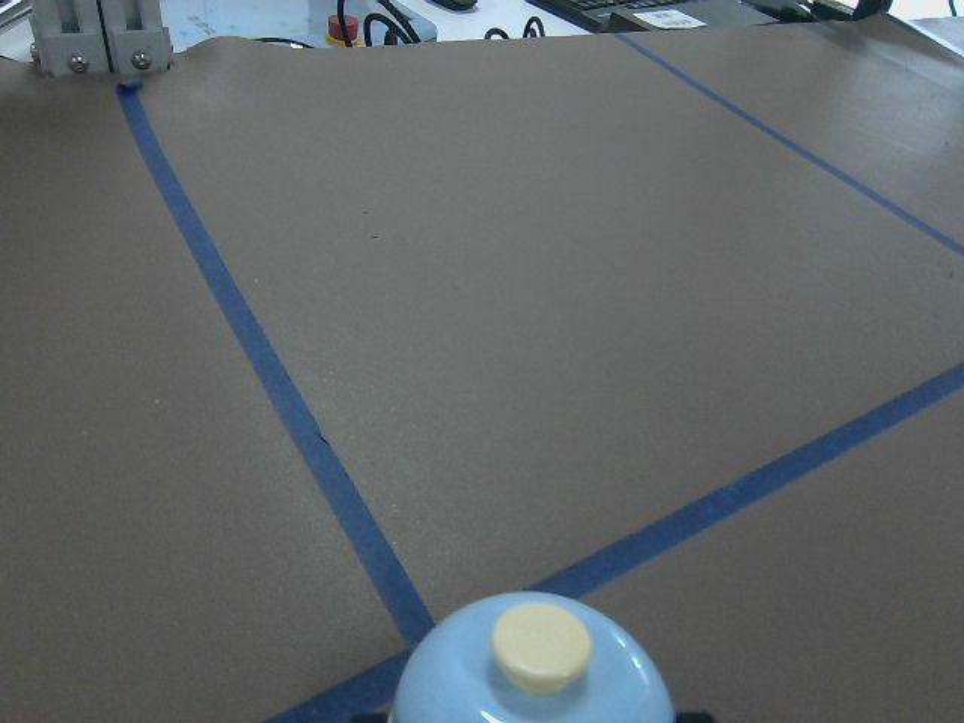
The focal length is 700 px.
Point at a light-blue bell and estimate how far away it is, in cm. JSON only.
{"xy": [520, 655], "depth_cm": 13.5}
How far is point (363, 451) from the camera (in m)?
0.233
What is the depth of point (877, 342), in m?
0.326
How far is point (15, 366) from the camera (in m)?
0.235
